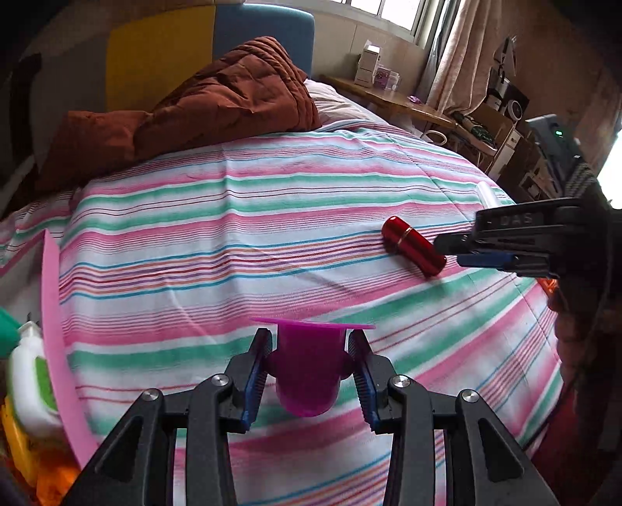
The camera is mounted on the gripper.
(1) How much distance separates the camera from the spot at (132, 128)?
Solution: About 0.218 metres
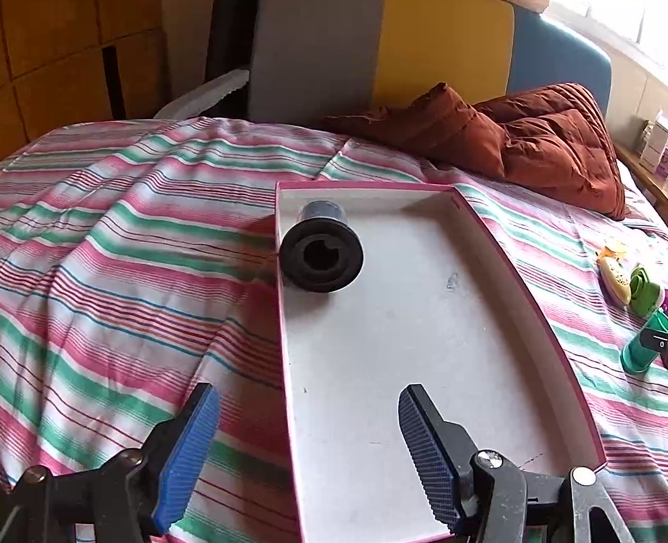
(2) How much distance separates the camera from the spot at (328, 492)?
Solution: About 0.157 metres
